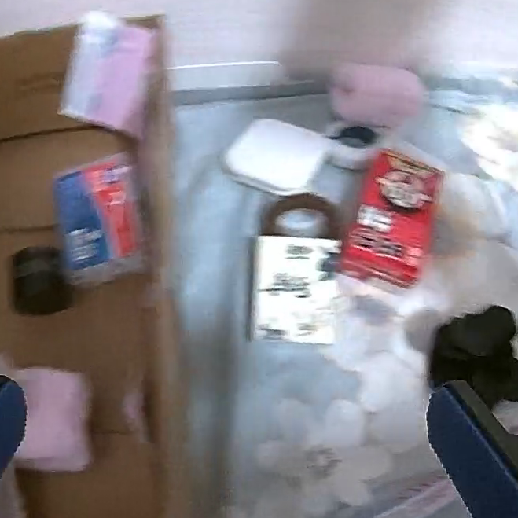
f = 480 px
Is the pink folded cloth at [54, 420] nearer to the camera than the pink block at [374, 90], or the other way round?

pink folded cloth

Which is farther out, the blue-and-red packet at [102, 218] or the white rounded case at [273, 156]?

white rounded case

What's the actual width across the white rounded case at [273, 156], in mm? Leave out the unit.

68

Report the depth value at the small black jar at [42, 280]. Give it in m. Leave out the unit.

0.288

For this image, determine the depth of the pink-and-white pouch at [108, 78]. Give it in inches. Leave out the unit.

12.0

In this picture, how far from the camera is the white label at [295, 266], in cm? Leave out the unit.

30.4

